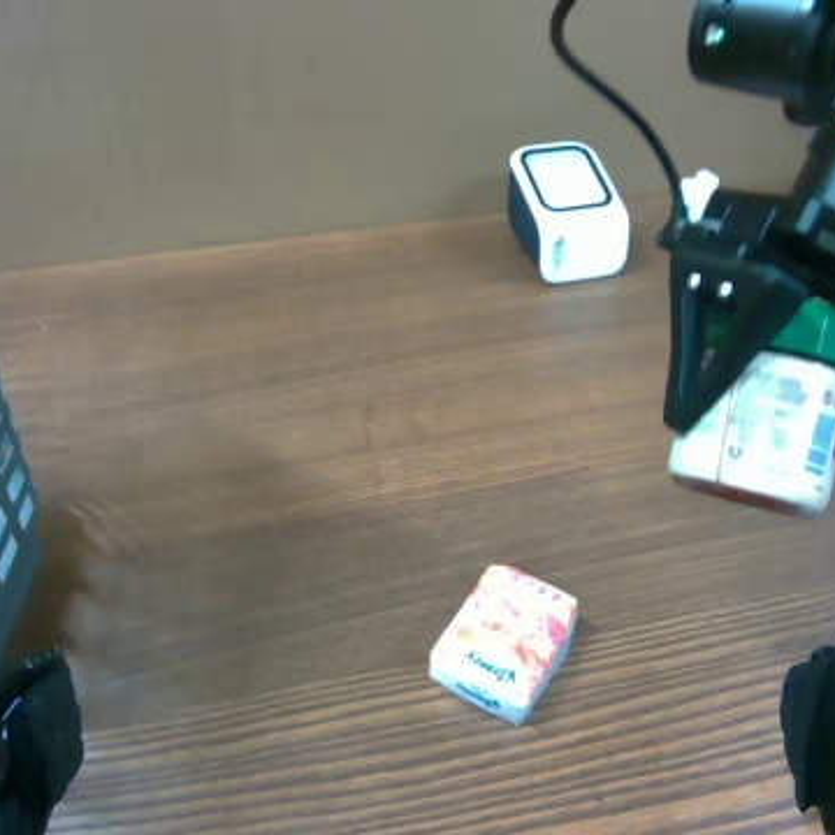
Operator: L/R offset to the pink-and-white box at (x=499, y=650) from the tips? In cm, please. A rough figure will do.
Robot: right 3 cm
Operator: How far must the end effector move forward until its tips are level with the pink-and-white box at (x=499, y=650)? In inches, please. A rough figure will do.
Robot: 9 in
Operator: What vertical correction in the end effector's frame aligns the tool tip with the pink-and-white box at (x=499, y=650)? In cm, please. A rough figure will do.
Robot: down 21 cm
